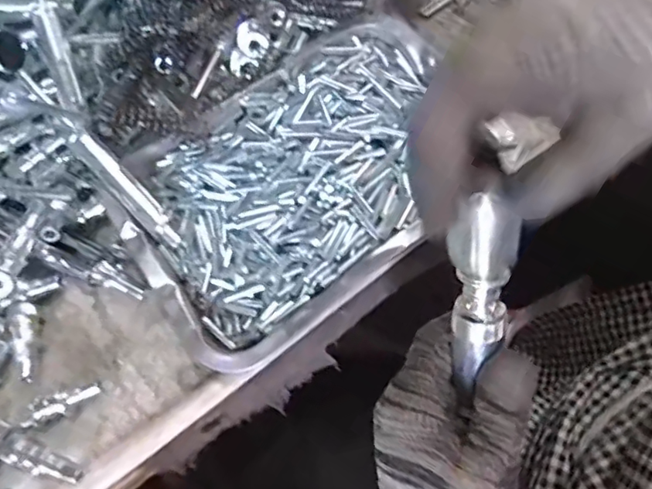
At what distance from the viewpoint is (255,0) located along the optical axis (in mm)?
444

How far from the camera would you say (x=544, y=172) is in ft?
0.707

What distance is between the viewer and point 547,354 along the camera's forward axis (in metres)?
0.600

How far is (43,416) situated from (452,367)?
0.848 ft

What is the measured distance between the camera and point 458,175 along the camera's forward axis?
8.77 inches

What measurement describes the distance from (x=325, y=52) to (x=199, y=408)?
0.894ft

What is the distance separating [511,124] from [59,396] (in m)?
0.314

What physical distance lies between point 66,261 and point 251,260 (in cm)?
13.1

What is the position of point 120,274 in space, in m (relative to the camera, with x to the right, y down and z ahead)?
(-0.142, 0.021, 0.390)

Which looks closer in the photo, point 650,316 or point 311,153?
point 311,153

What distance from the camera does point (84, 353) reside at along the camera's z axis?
0.384m

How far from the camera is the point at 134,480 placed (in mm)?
347

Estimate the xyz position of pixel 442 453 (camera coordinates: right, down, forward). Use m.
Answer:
(0.052, 0.093, 0.243)

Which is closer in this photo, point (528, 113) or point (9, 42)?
point (528, 113)

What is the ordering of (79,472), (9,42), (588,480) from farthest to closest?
(9,42) → (79,472) → (588,480)

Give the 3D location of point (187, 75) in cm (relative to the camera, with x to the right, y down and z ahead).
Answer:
(-10.7, -13.1, 43.9)

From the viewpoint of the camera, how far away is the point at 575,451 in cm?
38.9

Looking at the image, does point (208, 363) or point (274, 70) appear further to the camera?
point (274, 70)

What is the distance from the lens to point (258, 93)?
416 mm

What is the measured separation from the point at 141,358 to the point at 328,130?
20.2 cm

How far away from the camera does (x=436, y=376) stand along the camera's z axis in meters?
0.260

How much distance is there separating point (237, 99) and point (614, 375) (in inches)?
14.09

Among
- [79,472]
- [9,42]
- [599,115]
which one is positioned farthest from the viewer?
[9,42]
